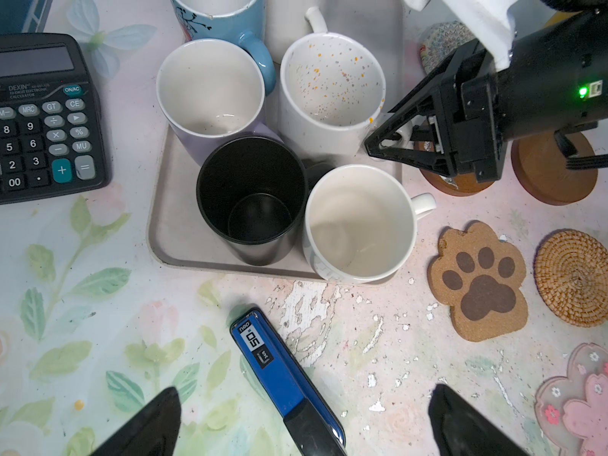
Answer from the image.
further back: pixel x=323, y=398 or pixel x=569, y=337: pixel x=569, y=337
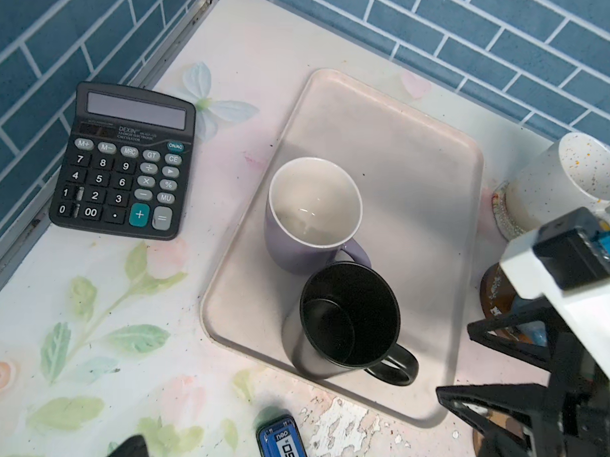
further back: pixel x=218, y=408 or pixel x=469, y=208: pixel x=469, y=208
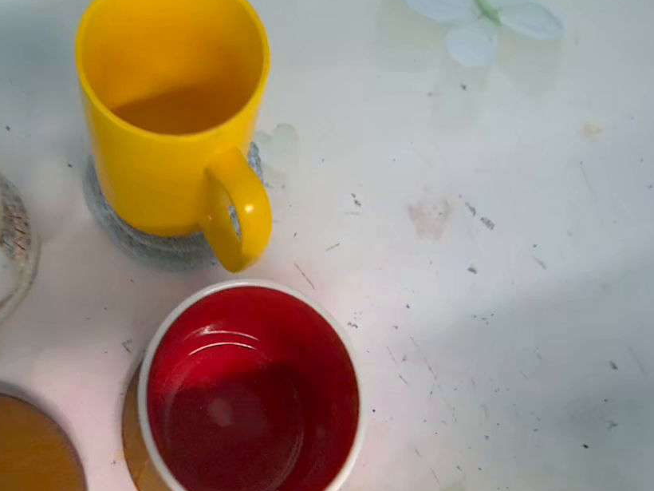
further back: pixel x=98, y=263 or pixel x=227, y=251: pixel x=98, y=263
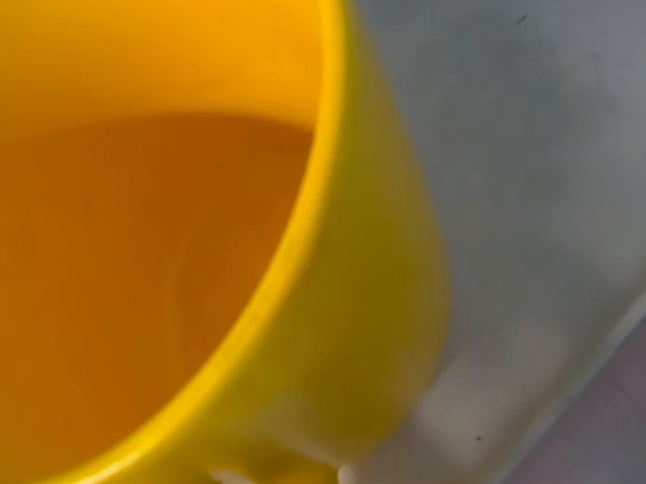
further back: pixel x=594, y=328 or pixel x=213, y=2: pixel x=594, y=328
